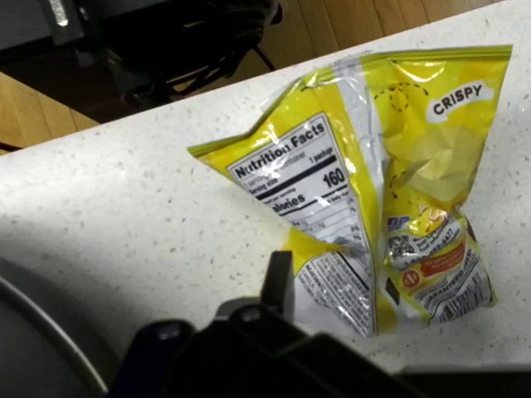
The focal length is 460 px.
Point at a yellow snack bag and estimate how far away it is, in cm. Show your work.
Location: (374, 201)
Edge pixels: (347, 58), (362, 335)
Span in pixels = sqrt((362 - 347)^2 + (335 - 58)^2) = 277 px
True span: about 11.1 cm
Distance = focal length * true span / span in pixels = 460 * 11.1 / 277 = 18.4 cm
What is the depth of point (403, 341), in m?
0.25
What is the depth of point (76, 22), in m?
0.23
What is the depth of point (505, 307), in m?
0.26
